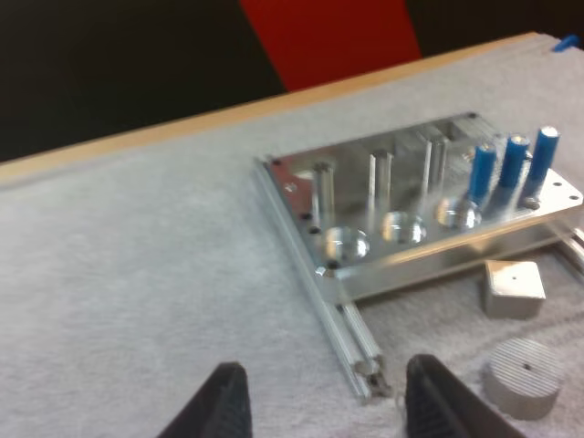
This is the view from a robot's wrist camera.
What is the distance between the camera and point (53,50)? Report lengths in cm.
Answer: around 93.1 centimetres
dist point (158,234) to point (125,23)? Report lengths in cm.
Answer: around 54.4 centimetres
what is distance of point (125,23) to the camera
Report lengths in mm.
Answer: around 956 millimetres
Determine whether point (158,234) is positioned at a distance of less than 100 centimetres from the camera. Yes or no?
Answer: yes
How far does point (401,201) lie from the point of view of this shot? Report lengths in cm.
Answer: around 49.9 centimetres
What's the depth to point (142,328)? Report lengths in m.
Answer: around 0.479 metres
